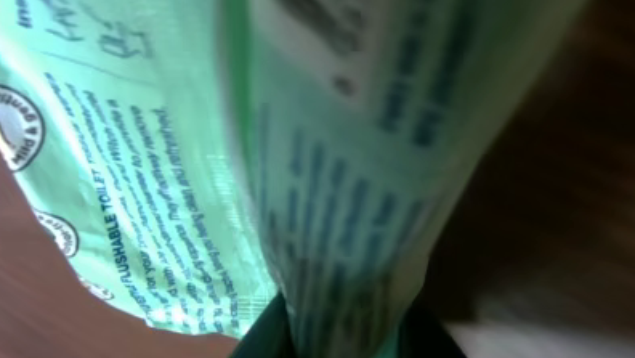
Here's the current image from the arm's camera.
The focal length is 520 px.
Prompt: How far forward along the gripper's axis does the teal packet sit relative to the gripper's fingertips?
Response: Around 2.2 cm

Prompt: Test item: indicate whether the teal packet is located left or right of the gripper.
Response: Left

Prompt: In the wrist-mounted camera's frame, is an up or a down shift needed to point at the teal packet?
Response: Up

